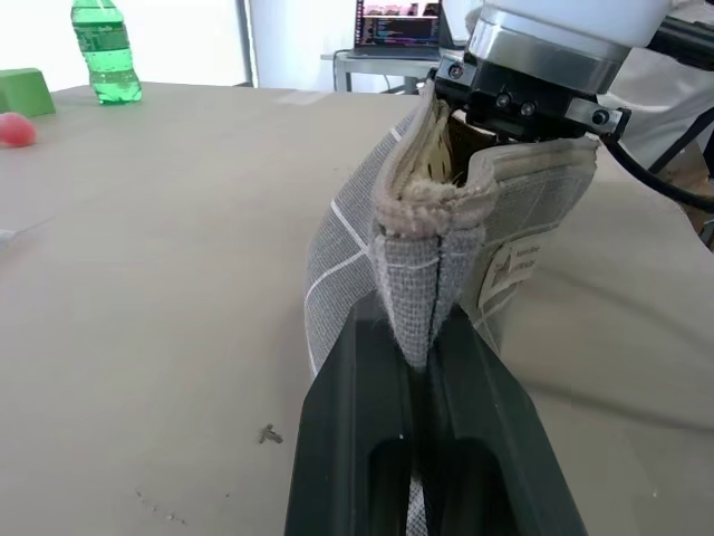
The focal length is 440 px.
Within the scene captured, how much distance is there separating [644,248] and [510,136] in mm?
165

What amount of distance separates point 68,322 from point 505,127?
0.195 meters

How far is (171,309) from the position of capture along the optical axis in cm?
19.9

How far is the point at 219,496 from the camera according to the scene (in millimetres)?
125

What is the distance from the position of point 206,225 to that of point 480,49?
20.0 centimetres

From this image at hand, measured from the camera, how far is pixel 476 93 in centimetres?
13.2

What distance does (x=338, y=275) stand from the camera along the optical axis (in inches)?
5.06

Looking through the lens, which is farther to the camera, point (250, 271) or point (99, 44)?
point (99, 44)

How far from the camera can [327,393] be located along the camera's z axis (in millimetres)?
63

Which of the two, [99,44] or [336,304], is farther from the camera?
[99,44]

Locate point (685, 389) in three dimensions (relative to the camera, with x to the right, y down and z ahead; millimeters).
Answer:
(121, 44, 162)

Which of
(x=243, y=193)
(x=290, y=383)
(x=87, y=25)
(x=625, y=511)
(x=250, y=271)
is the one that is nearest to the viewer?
(x=625, y=511)

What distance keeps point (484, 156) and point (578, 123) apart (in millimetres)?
61

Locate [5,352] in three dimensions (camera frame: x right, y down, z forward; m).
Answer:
(-0.143, 0.033, 0.175)

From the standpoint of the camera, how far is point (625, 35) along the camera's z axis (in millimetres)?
112

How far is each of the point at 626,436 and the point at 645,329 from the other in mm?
65

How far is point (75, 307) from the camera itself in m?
0.201

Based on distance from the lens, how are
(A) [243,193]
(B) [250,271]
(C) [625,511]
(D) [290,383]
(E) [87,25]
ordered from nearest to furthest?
(C) [625,511] < (D) [290,383] < (B) [250,271] < (A) [243,193] < (E) [87,25]

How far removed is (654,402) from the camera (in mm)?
156

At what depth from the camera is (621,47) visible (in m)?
0.116

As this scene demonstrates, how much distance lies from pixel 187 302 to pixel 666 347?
8.24 inches

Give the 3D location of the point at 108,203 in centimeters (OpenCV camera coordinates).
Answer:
(-17.6, -4.6, 30.5)
